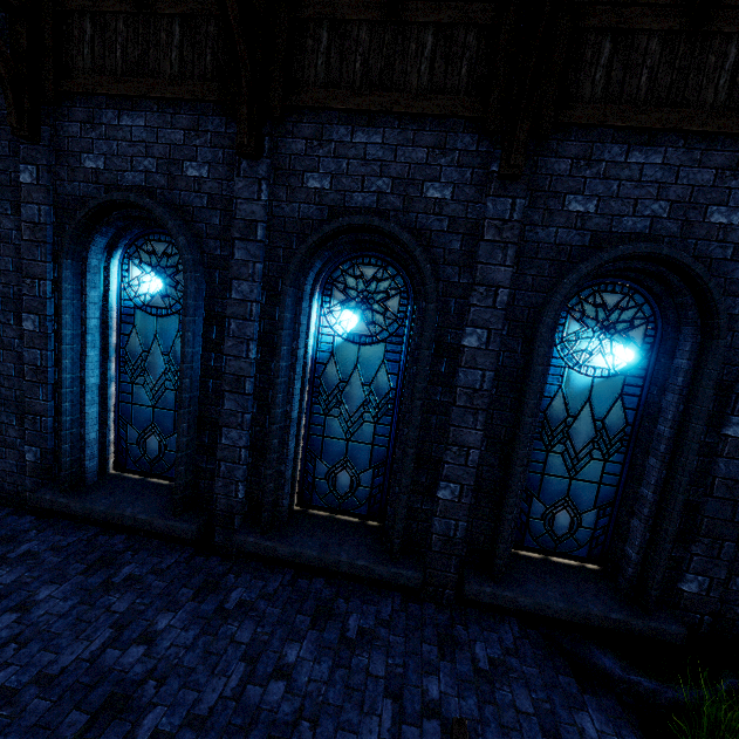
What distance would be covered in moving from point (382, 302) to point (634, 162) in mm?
3116

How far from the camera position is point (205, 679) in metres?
3.60

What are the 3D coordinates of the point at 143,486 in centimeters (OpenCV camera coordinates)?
(-340, 176, 562)

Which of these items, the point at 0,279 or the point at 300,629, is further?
the point at 0,279

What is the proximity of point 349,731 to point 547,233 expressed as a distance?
209 inches

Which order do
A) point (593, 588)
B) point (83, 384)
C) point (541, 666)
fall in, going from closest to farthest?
point (541, 666) < point (593, 588) < point (83, 384)

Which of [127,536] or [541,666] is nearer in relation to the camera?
[541,666]

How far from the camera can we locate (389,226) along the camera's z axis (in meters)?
4.18

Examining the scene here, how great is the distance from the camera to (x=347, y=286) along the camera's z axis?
5001mm

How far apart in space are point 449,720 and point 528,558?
2.21 meters

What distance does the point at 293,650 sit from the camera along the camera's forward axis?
4020mm

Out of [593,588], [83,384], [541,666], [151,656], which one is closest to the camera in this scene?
[151,656]

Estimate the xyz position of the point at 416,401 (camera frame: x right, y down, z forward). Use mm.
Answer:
(550, 370, 4402)

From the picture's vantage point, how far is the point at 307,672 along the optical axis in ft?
12.5

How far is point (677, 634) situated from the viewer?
424 centimetres

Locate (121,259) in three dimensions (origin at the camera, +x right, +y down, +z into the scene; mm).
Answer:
(-3574, -1586, 5396)

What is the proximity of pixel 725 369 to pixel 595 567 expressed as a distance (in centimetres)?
293

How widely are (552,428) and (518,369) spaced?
106 cm

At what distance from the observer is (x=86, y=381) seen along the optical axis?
17.2 ft

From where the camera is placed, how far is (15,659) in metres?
3.56

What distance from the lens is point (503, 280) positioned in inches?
169

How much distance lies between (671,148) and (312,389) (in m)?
4.93

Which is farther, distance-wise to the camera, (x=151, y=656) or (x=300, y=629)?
(x=300, y=629)
